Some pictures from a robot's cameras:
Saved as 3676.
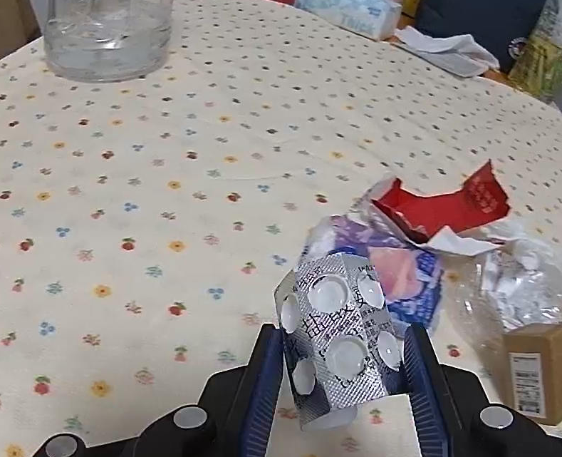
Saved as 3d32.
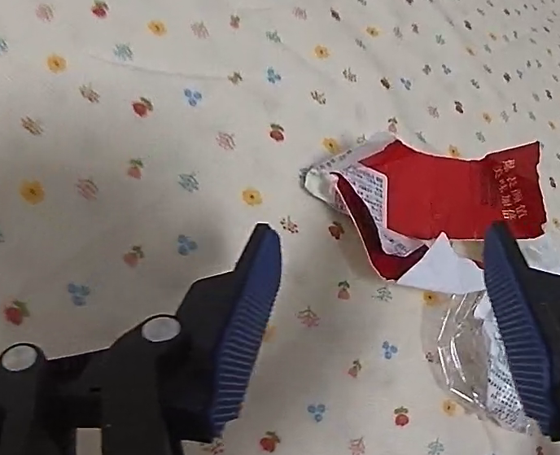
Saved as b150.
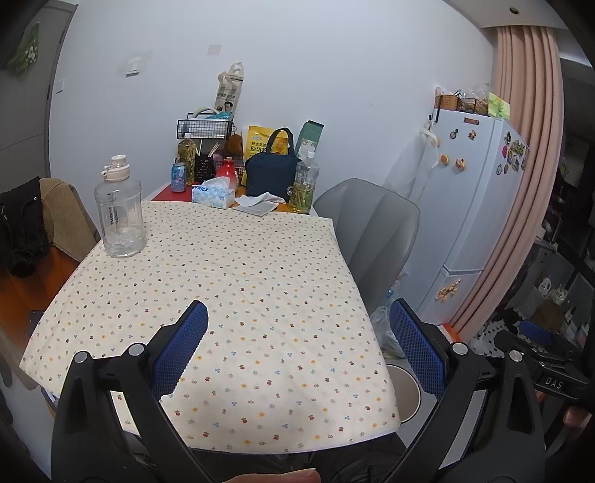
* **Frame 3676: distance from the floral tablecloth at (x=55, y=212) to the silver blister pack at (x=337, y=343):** 0.186 m
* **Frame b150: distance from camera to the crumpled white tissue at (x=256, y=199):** 0.857 m
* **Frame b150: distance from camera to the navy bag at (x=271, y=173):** 0.864 m
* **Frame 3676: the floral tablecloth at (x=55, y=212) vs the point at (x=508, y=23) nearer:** the floral tablecloth at (x=55, y=212)
